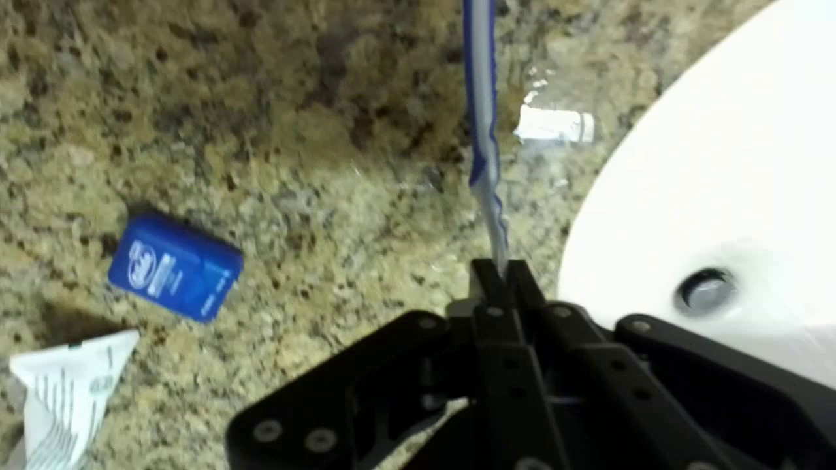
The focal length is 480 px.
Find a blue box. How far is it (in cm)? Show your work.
Position in the image: (174, 266)
Endpoints: (157, 304), (192, 228)
Apparent size = √((192 − 157)² + (304 − 228)²) = 84 px
Actual size ≈ 3.9 cm
Distance = focal length × actual size / apparent size = 480 × 3.9 / 84 = 22.3 cm
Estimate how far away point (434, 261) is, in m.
0.242
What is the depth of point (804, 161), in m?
0.222
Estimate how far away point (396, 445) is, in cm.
11.2
